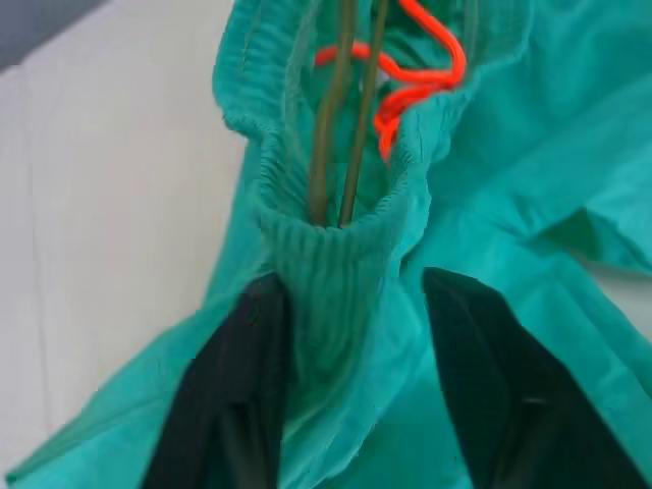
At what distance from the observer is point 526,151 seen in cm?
16.9

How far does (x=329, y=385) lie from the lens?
96mm

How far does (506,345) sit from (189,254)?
193mm

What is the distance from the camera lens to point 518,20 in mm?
153

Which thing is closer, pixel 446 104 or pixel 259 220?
pixel 259 220

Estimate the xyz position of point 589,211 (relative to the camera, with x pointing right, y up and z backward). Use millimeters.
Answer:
(86, 11, -131)

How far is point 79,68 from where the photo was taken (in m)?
0.37

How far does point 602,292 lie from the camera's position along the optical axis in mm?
145

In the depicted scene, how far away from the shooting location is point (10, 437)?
21.3 cm

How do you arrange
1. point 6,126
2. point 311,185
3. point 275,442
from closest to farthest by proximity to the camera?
point 275,442, point 311,185, point 6,126

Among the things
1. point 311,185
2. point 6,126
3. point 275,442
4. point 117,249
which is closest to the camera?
point 275,442

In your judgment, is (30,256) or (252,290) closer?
(252,290)

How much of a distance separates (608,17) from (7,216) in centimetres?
40.2

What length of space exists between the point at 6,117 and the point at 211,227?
1.013ft

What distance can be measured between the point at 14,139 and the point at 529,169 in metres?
0.42

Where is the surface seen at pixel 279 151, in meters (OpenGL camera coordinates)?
(-0.013, 0.026, -0.109)

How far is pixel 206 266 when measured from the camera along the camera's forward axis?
218mm

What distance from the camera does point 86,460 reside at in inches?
5.68

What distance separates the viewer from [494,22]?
15.3cm

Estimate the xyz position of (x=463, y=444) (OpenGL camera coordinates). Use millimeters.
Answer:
(26, -39, -77)

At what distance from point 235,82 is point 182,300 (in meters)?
0.13

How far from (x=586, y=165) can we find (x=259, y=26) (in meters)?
0.12

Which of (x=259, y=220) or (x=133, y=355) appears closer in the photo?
(x=259, y=220)
